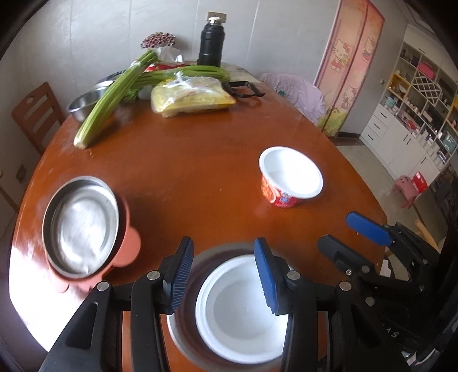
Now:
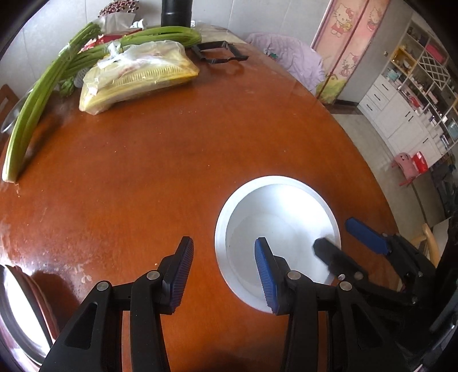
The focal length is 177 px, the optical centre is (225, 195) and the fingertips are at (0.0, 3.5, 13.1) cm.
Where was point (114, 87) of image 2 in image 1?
[183, 102]
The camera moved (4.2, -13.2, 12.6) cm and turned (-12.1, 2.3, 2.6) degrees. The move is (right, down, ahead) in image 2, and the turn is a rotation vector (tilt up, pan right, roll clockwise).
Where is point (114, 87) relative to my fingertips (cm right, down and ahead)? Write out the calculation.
Same point in image 1: (183, 102)
Lens distortion: too large to triangulate
Depth by eye ≈ 18.9 cm
Right of the camera ≈ -16.8 cm
Down from the camera ≈ -16.2 cm
Offset = (right, down, depth) − fingertips = (-16.8, -16.2, 18.9) − (0.0, 3.5, 13.1) = (-16.8, -19.7, 5.8) cm
Would the fingertips close on that exact spot? no
